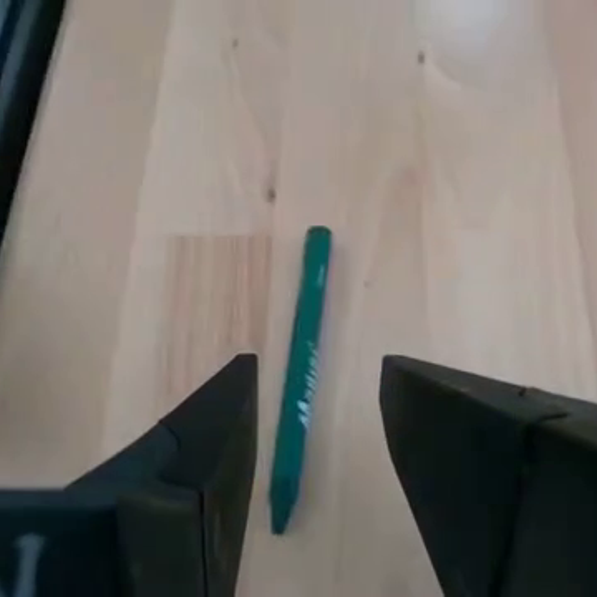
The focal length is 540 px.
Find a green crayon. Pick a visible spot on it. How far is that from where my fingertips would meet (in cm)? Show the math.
Where the fingertips would meet: at (324, 390), depth ≈ 10.9 cm
Green crayon: at (300, 375), depth ≈ 15.3 cm
Ahead = object depth - fingertip depth = 15.3 - 10.9 = 4.4 cm
Right of the fingertips ≈ -0.3 cm
Down from the fingertips ≈ 0.3 cm
Total distance = √(ahead² + right² + down²) = √(4.4² + (-0.3)² + 0.3²) = 4.4 cm
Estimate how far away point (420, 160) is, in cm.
17.7
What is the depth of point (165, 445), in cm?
7.0
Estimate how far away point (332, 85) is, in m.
0.192
